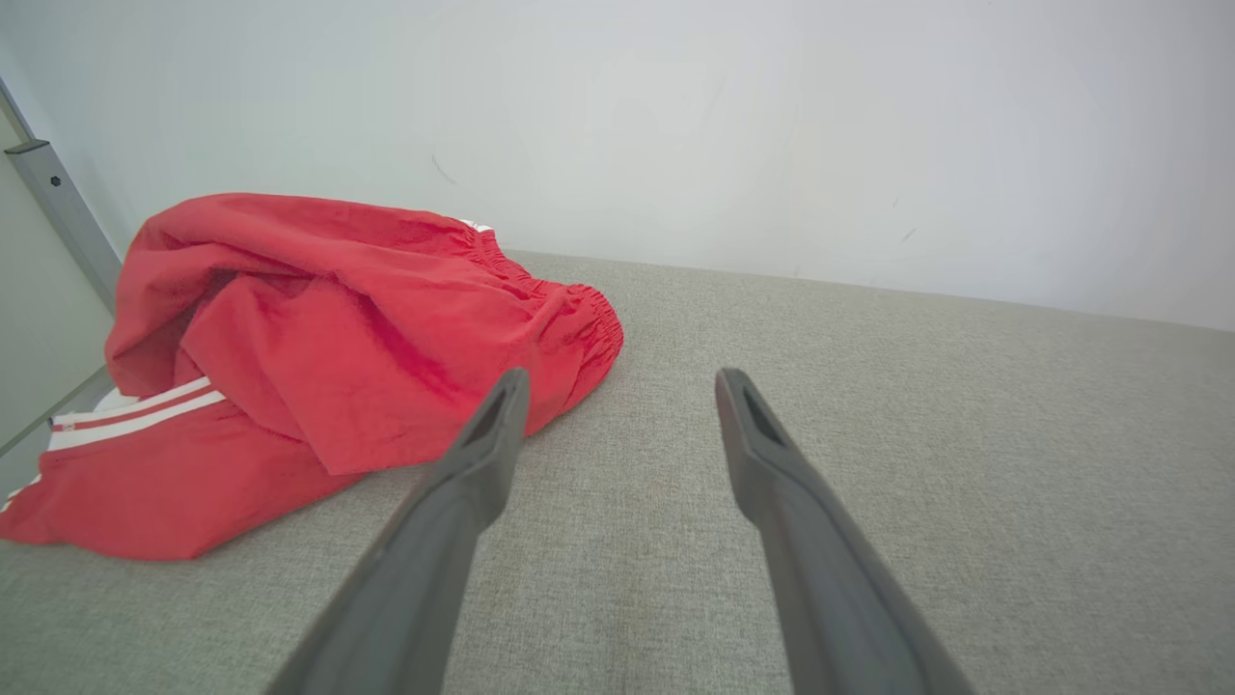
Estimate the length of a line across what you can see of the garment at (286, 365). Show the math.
Real size ≈ 14.6 cm
Edges: (224, 194), (333, 492)
Size in pixels = sqrt((333 - 224)^2 + (492 - 194)^2) = 317 px
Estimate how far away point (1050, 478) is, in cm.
24.1
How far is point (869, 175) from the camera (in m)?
0.508
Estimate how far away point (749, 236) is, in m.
0.558
